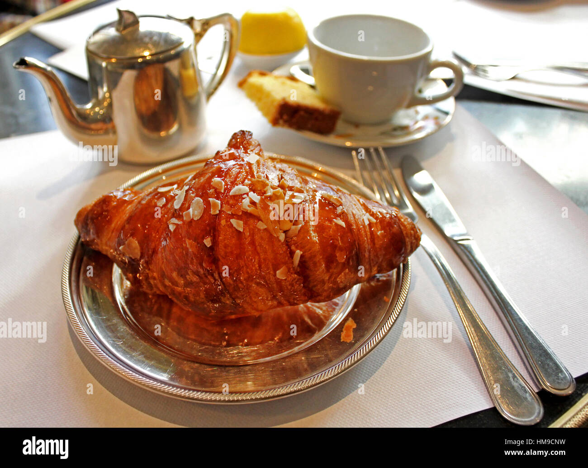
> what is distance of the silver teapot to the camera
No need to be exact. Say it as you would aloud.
Thirty-eight centimetres.
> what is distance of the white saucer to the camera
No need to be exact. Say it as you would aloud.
Forty-five centimetres.
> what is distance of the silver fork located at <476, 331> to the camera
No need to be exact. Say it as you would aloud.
Thirty-one centimetres.
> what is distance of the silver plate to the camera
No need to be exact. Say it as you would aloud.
Twenty-nine centimetres.
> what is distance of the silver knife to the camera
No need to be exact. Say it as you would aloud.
Thirty-four centimetres.
